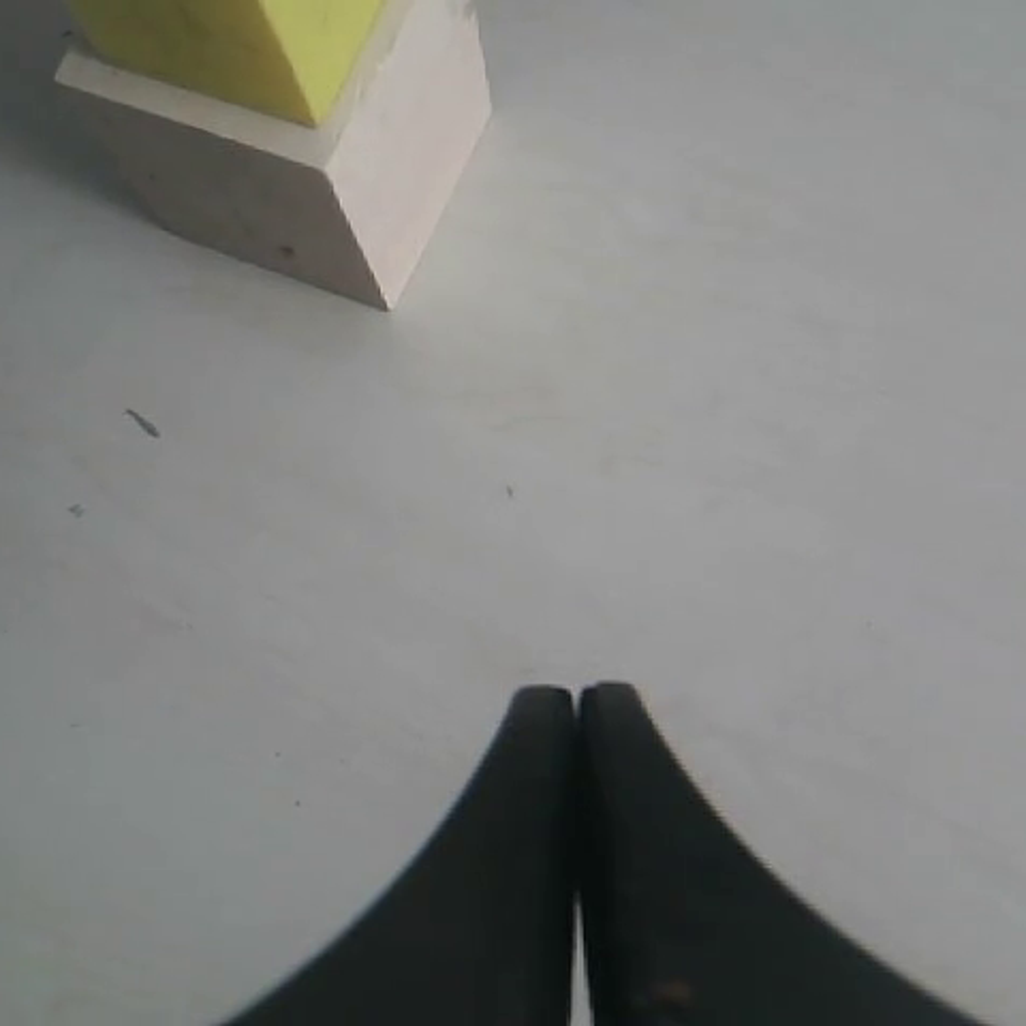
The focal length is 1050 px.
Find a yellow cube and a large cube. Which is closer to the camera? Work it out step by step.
Yellow cube: at (278, 58), depth ≈ 24.0 cm
Large cube: at (332, 204), depth ≈ 27.7 cm
Depths: 24.0 < 27.7
Answer: yellow cube
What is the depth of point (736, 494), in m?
0.31
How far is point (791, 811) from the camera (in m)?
0.29
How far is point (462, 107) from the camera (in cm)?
33.0
